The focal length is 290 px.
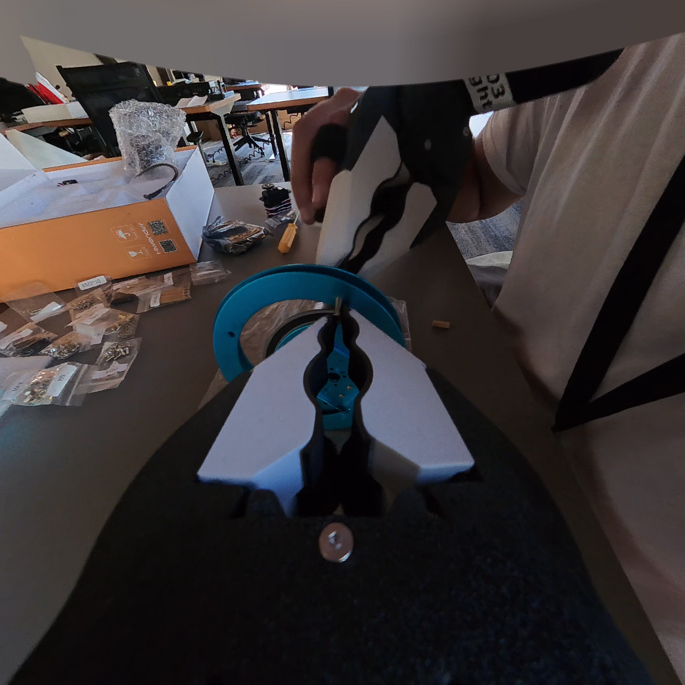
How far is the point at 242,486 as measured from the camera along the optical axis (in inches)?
2.47

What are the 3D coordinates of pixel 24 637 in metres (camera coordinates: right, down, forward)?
(-0.162, 0.150, 0.146)

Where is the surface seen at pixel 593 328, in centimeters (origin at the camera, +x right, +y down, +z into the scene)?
(16.0, -0.9, 18.2)

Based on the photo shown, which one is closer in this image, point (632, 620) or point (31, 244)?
point (632, 620)

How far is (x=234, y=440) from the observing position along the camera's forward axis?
0.072 m

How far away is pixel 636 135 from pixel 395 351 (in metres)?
0.199

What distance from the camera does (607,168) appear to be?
17.8cm

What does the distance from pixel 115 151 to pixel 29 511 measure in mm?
2335

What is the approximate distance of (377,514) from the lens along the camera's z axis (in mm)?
171

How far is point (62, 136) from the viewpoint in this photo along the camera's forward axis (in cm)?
260.8

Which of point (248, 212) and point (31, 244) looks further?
point (248, 212)

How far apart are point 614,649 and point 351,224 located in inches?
6.51

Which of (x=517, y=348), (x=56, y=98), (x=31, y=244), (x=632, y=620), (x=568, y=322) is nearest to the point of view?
(x=632, y=620)

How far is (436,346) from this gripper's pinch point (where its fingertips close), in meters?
0.139

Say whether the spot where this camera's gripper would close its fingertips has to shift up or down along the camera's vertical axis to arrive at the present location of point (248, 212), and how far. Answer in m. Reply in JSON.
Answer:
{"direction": "up", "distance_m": 0.224}

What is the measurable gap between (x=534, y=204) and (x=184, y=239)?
15.50 inches

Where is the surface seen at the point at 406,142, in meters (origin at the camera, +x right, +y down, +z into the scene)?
(0.040, -0.124, 0.178)

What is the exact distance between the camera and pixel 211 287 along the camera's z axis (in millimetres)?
361

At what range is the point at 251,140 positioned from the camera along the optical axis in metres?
3.918

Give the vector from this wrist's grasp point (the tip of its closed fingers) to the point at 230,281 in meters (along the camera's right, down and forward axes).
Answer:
(-0.144, -0.064, 0.215)

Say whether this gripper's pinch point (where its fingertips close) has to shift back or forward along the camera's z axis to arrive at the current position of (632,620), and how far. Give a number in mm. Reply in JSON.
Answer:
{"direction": "back", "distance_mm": 20}

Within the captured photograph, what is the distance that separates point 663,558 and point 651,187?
0.192 m

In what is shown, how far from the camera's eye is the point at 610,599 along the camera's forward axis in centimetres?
13.9

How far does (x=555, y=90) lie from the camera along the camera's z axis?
0.483ft

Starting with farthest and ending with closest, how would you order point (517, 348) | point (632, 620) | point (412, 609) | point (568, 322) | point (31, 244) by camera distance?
point (31, 244), point (517, 348), point (568, 322), point (632, 620), point (412, 609)

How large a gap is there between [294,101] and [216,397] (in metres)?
2.471

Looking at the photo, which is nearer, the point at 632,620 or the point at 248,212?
the point at 632,620
